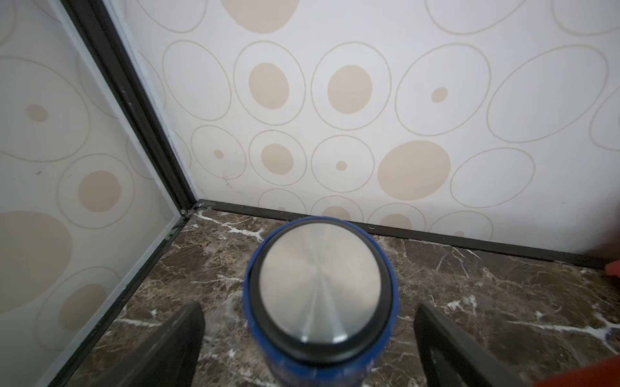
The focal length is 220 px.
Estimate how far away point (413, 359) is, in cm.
25.1
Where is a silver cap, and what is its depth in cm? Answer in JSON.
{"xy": [319, 278], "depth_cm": 8.7}
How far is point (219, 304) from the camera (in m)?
0.299
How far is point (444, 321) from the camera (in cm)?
7.8
